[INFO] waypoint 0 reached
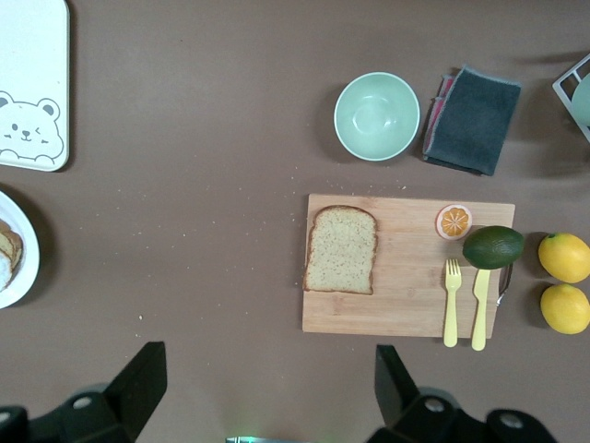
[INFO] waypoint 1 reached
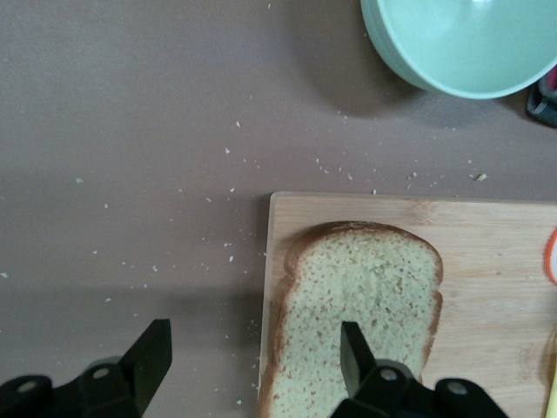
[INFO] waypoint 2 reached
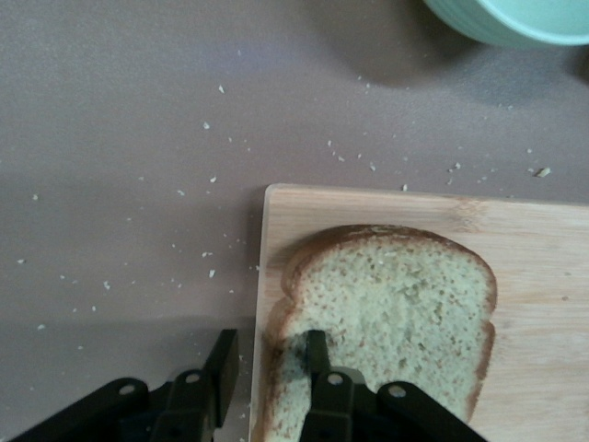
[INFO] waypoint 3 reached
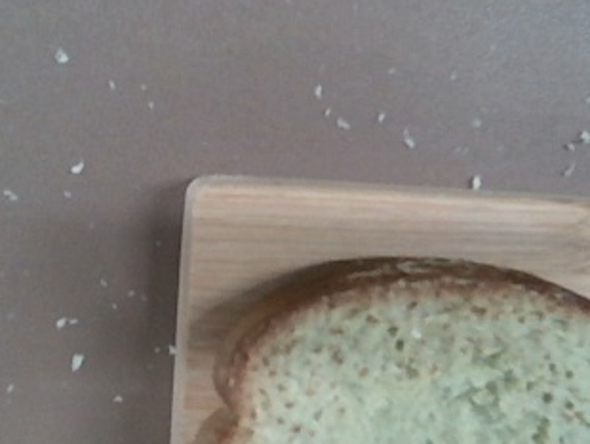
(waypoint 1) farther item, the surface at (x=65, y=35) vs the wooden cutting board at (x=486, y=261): wooden cutting board at (x=486, y=261)
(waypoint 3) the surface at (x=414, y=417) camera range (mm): 151
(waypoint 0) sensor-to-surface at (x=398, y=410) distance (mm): 114
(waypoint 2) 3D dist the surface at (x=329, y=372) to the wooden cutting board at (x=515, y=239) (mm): 126
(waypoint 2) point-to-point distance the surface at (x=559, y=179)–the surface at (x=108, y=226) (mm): 234
